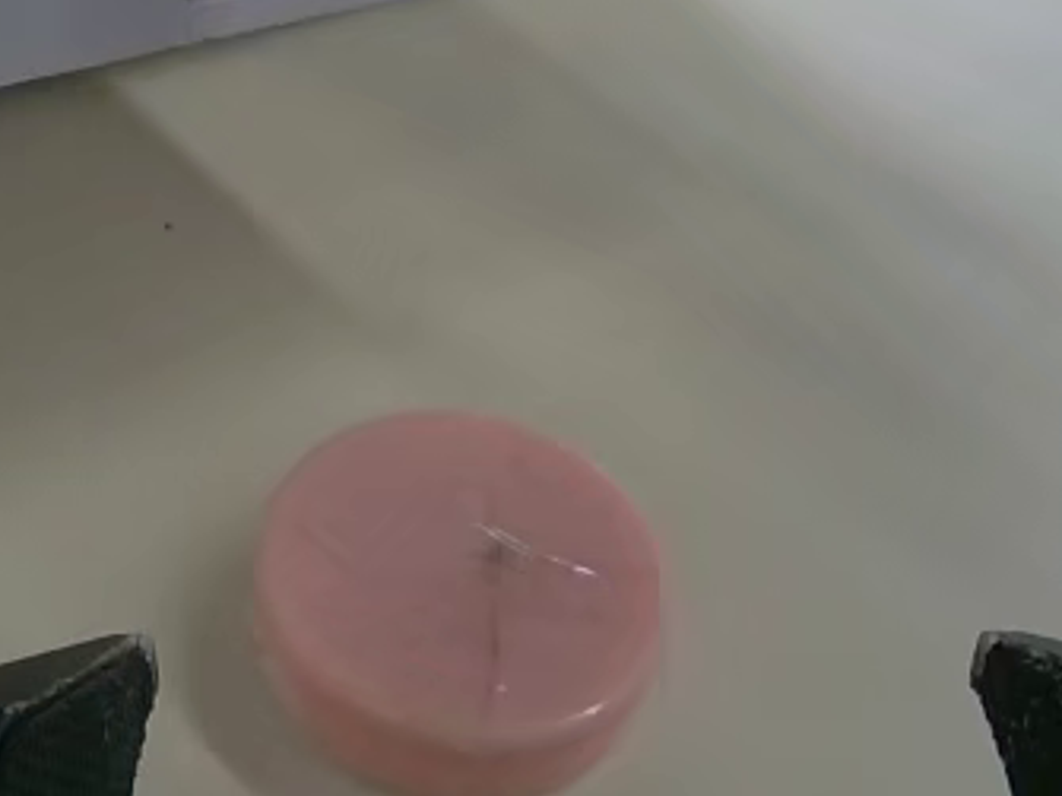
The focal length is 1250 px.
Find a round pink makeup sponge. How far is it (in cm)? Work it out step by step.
Location: (461, 578)
Edges: (258, 608), (657, 608)
Size in the image = 657 - 258 = 399 px
Real size ~ 5.1 cm
Depth = focal length * real size / size in the image = 1250 * 5.1 / 399 = 16.0 cm
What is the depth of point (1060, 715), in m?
0.090
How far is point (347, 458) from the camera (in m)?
0.170
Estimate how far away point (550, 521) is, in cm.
16.9
